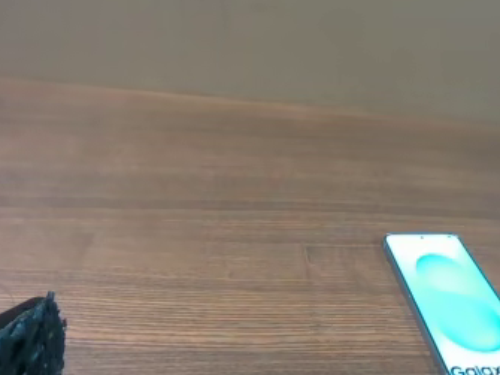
How far should I advance the hand so its fingertips are level with the phone?
=> 7.6 inches
Please report the left/right offset of the phone from the gripper.
=> 4.5 inches to the right
